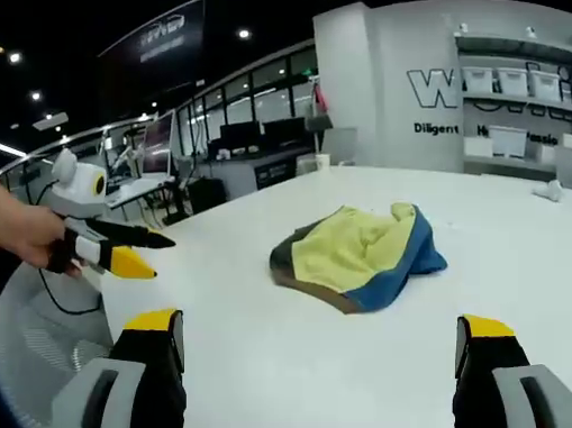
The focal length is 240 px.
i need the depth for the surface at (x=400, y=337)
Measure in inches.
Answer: The depth is 8.6 in.
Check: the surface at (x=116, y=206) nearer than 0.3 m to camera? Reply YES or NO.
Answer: NO
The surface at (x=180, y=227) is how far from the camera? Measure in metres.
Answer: Somewhere near 0.677 m.
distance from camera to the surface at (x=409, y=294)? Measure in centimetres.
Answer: I'd say 27.8 cm.
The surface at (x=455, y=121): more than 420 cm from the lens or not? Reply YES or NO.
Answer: NO
